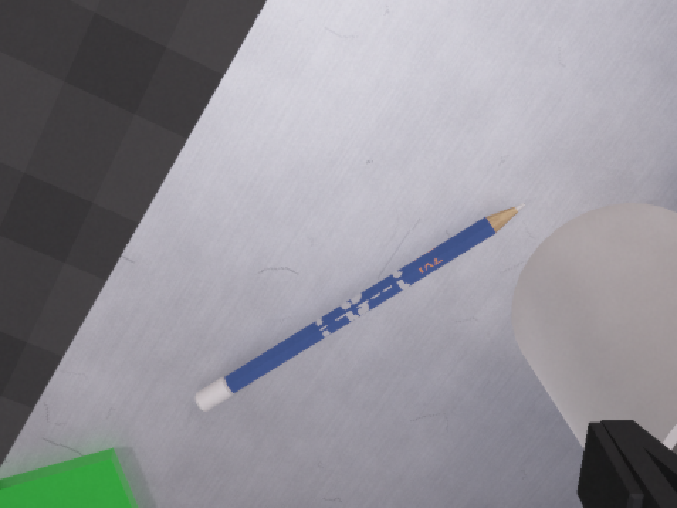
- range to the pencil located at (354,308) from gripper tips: 16.3 cm.
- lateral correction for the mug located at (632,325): Right 10.1 cm.
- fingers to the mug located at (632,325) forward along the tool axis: 9.5 cm.
